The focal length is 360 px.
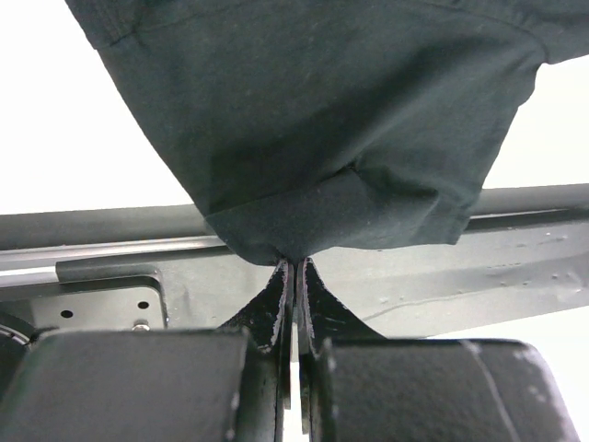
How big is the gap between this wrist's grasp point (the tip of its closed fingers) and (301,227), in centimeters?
3.1

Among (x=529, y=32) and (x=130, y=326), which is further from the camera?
(x=130, y=326)

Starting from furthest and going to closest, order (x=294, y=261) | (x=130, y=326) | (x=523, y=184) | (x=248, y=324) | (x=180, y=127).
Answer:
(x=523, y=184)
(x=130, y=326)
(x=180, y=127)
(x=294, y=261)
(x=248, y=324)

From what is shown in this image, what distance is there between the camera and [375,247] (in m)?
0.24

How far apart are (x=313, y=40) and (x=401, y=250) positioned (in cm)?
15.9

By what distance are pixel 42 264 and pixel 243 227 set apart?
0.11 meters

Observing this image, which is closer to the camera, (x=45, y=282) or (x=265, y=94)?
(x=265, y=94)

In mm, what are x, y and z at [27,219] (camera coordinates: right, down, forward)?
(-137, -1, 179)

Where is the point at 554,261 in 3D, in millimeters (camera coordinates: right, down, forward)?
(230, 35, 322)

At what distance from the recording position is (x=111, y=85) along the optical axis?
15.6 cm

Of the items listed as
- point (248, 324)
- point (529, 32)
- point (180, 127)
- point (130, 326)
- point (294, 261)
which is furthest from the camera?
point (130, 326)

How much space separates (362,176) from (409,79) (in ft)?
0.18

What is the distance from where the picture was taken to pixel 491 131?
0.696ft

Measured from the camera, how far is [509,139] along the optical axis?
0.766ft

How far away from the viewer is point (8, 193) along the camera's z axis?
16.8cm

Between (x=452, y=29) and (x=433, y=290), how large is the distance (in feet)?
0.64

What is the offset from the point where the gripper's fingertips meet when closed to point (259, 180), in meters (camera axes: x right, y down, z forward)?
(-0.018, -0.040, 0.034)

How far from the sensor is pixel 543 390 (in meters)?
0.03

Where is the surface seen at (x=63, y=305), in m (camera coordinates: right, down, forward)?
(-0.130, 0.046, 0.197)

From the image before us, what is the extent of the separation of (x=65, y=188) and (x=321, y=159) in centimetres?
12.7

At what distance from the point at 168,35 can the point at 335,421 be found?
0.16 meters

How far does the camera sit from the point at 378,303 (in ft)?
0.92

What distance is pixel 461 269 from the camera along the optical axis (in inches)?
11.40

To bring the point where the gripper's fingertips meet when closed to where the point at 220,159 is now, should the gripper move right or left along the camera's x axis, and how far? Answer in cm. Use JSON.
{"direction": "left", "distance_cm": 3.7}

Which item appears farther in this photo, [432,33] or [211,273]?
[211,273]

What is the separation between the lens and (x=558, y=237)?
30.5 centimetres

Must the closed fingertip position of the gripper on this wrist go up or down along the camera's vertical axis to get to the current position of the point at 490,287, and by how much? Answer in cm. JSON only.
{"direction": "down", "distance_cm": 3.8}
